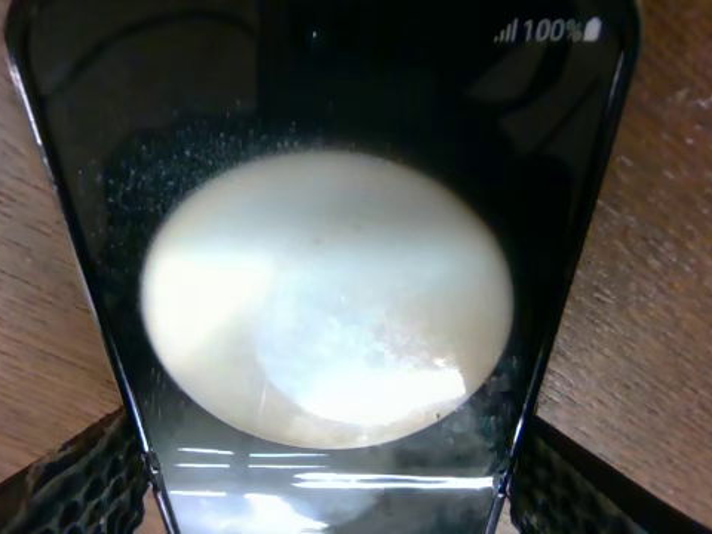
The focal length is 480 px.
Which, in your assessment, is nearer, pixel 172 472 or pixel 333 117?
pixel 333 117

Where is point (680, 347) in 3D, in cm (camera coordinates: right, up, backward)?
(6.0, -1.5, -9.0)

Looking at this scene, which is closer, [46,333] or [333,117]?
[333,117]

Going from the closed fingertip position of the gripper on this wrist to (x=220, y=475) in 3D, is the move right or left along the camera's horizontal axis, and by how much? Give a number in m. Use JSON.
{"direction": "left", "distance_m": 0.021}

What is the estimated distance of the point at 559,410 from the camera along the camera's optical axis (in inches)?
3.88

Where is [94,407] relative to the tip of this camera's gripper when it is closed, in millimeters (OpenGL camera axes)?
(-52, 4, -6)

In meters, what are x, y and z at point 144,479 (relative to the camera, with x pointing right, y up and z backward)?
(-0.040, -0.040, -0.089)

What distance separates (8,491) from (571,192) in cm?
8.6

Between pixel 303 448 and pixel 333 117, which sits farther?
pixel 303 448

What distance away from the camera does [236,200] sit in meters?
0.064

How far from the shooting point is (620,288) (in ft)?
0.276

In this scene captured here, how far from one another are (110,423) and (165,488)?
0.78 inches

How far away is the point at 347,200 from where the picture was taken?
6.5 centimetres

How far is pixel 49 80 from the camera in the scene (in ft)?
0.194

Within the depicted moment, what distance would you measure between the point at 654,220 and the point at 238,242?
0.212 ft

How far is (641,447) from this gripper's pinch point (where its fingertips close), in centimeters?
6.6

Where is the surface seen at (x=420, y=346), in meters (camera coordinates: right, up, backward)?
(0.010, -0.012, -0.075)

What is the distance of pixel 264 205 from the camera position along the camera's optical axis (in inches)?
2.54

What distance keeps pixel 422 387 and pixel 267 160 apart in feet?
0.143

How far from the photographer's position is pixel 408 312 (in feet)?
0.236

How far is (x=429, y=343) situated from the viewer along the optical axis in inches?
2.95

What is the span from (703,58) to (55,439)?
0.139 metres

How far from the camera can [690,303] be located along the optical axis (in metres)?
0.085

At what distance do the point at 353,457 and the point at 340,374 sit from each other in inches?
0.78
